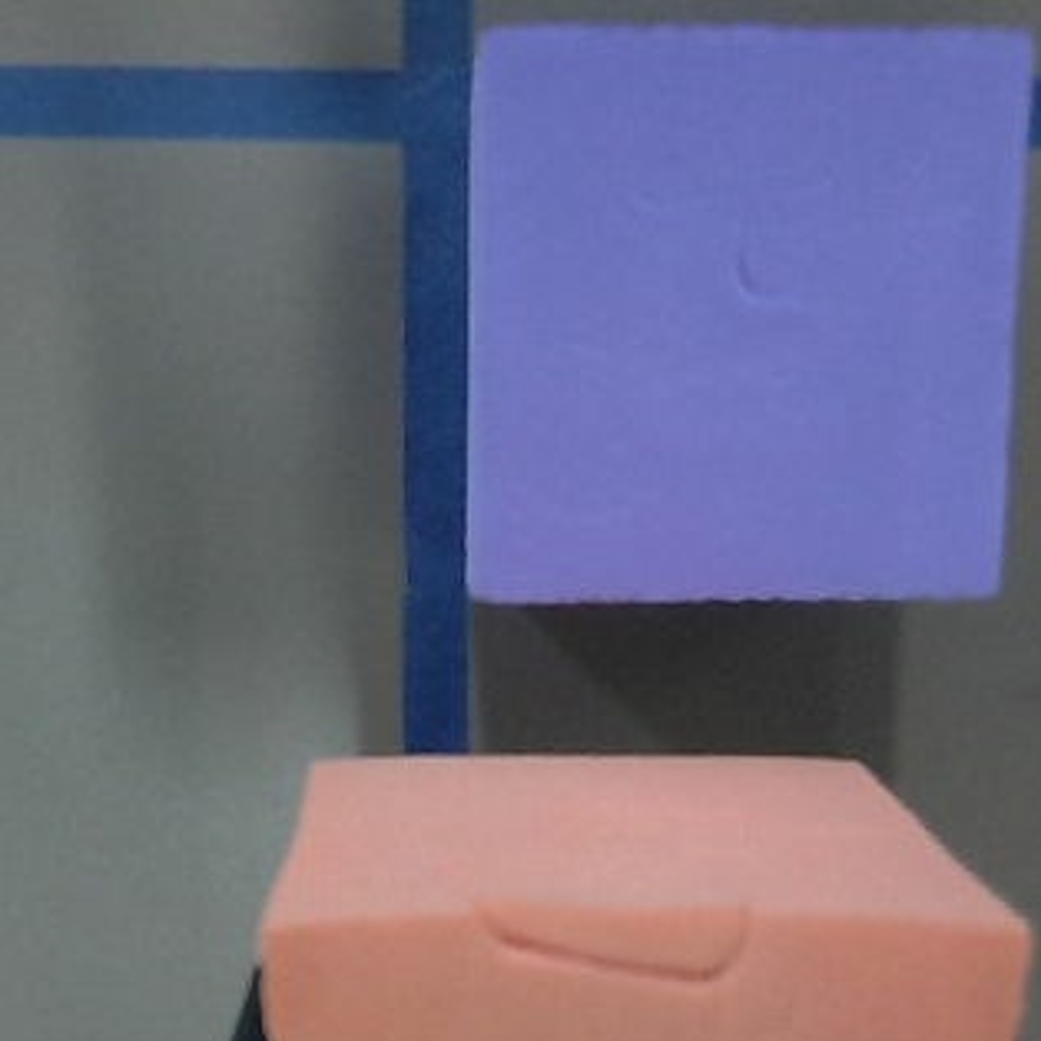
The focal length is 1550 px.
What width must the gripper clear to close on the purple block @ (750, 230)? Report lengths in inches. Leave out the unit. 2.3
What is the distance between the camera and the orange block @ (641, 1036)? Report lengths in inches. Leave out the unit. 4.8
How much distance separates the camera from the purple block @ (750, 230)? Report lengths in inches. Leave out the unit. 6.4
